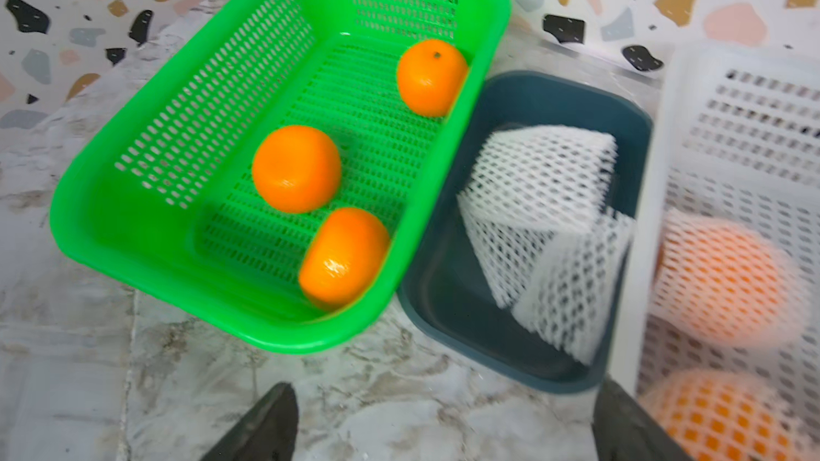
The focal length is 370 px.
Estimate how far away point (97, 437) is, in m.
0.273
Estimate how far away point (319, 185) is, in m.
0.316
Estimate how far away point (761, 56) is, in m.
0.295
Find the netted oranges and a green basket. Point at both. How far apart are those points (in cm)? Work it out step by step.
Netted oranges: at (724, 283), depth: about 24.1 cm
Green basket: at (127, 252), depth: about 25.3 cm
Gap across the image: about 40.0 cm
Depth gap = 25.3 - 24.1 = 1.2 cm
Distance = sqrt(gap across the image^2 + depth gap^2) = sqrt(40.0^2 + 1.2^2) = 40.0 cm
